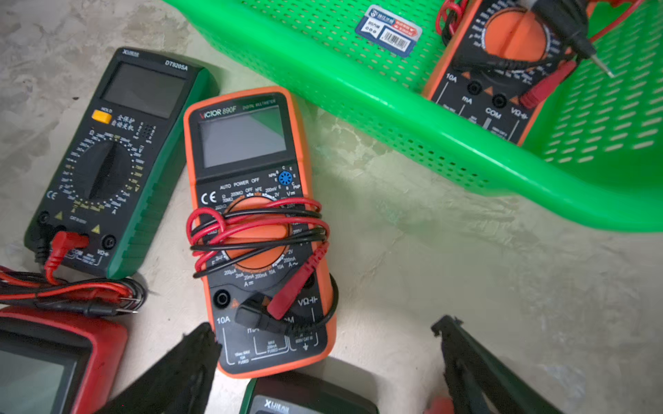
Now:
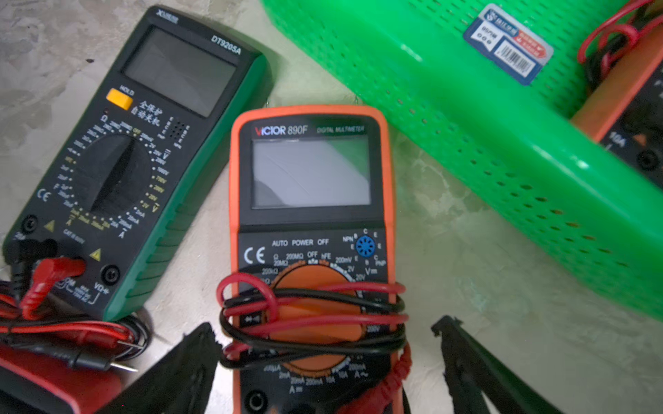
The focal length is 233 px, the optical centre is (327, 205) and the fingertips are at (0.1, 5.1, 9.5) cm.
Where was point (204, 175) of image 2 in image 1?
[171, 160]
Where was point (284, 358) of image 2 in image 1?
[236, 261]
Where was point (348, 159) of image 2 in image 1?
[266, 124]
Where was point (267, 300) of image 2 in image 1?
[218, 221]
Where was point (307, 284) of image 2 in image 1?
[246, 208]
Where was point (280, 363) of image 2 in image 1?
[235, 266]
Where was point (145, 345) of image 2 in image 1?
[142, 299]
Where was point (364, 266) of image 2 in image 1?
[285, 191]
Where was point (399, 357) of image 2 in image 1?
[318, 247]
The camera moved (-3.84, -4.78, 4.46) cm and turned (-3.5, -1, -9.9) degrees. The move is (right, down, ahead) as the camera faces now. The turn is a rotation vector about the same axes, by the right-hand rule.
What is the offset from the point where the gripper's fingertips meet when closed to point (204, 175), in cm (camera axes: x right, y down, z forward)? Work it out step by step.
Same point in image 1: (171, 160)
Lens distortion: small
Corrected for the turn = (171, 160) rotated by (3.5, 1, 9.9) degrees = (185, 120)
Shift in y = 120 − 175 = -55 px
Pixels from centre = 120 − 205 = -85 px
Depth = (focal length × move down − pixels from centre × move ahead) / shift = (233 × (-4.78) − (-85) × 4.46) / (-55) = (-1113.74 − (-379.1)) / (-55) = -734.64 / (-55) = 13.4 cm
Right of the camera = (x − centre x) × depth / focal length = (204 − 327) × 13.4 / 233 = -7.1 cm
Down from the camera = (y − centre y) × depth / focal length = (175 − 205) × 13.4 / 233 = -1.7 cm
Offset = (right, down, depth) − fingertips = (-7.1, -1.7, 13.4) − (0.1, 5.1, 9.5) = (-7.2, -6.8, 3.9) cm
Between the fingers? no
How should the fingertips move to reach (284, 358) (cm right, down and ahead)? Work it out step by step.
Same point in image 1: (236, 261)
Lens distortion: small
Corrected for the turn = (236, 261) rotated by (3.5, 1, 9.9) degrees = (235, 230)
Shift in y = 230 − 358 = -128 px
Pixels from centre = 230 − 205 = 25 px
Depth = (focal length × move down − pixels from centre × move ahead) / shift = (233 × (-4.78) − 25 × 4.46) / (-128) = (-1113.74 − 111.5) / (-128) = -1225.24 / (-128) = 9.6 cm
Right of the camera ≈ -1.8 cm
Down from the camera ≈ 5.9 cm
Offset = (right, down, depth) − fingertips = (-1.8, 5.9, 9.6) − (0.1, 5.1, 9.5) = (-1.9, 0.8, 0.1) cm
Between the fingers? yes
